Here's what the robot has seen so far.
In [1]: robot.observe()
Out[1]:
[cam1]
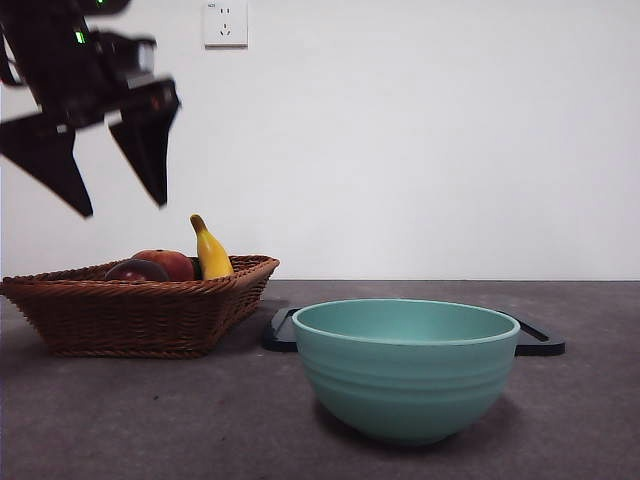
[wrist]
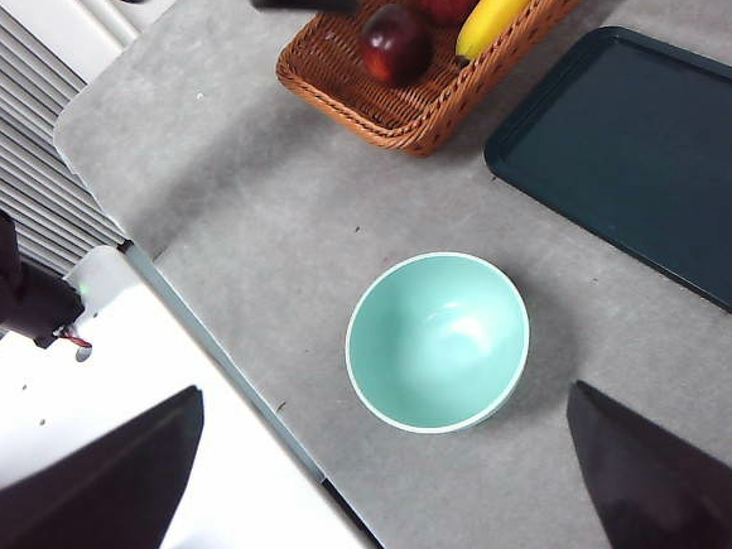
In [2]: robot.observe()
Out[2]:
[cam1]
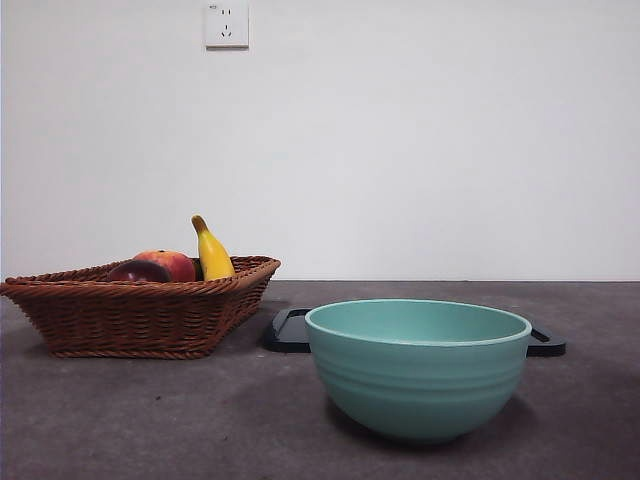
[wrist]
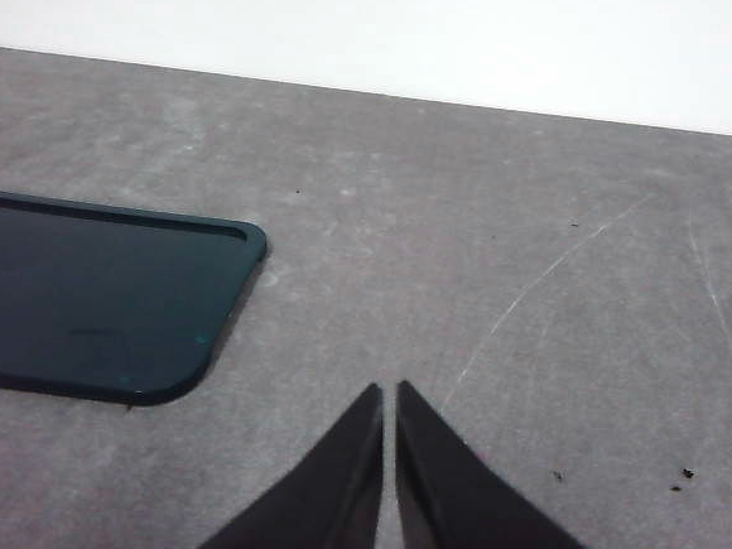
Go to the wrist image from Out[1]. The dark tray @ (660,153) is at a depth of 0.41 m.
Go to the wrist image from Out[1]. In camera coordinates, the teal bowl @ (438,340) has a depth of 0.41 m.
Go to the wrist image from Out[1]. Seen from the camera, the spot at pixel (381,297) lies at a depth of 0.39 m.
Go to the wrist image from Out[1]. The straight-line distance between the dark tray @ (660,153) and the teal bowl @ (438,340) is 0.21 m.
